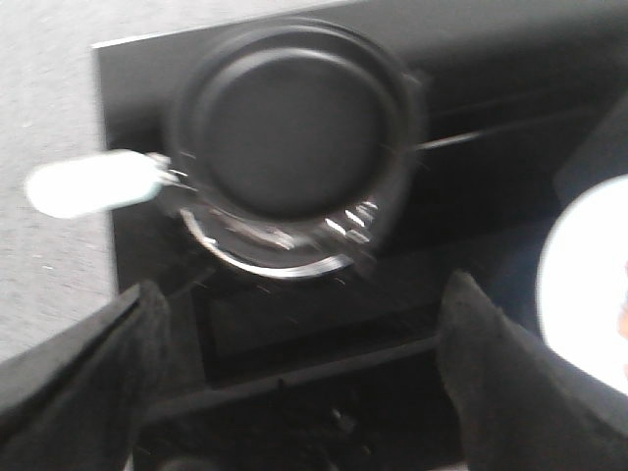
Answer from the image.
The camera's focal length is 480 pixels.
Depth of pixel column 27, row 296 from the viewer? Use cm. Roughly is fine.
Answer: It's 37cm away.
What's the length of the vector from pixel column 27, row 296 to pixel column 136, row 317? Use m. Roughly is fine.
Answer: ~0.33m
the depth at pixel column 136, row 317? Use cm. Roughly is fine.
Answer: 9cm from the camera.
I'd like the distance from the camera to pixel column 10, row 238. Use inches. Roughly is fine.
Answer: It's 15in away.
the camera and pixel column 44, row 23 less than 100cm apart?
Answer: yes
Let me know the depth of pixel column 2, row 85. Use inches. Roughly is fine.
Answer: About 18in.
